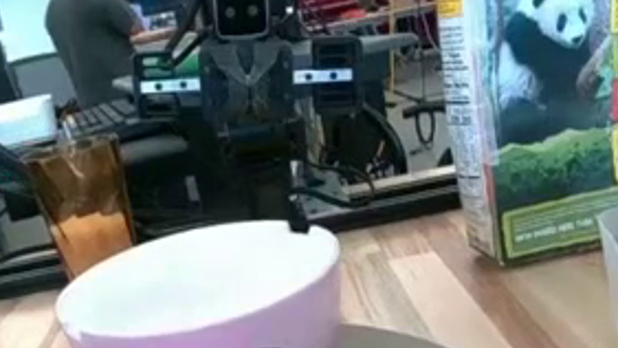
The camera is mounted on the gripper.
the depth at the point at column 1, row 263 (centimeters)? around 84.4 centimeters
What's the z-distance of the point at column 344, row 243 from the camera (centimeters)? around 74.7 centimeters
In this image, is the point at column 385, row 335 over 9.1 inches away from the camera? yes
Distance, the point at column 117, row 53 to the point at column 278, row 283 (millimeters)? around 2878 millimeters
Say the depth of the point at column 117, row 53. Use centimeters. around 320.8 centimeters
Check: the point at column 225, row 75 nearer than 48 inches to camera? yes
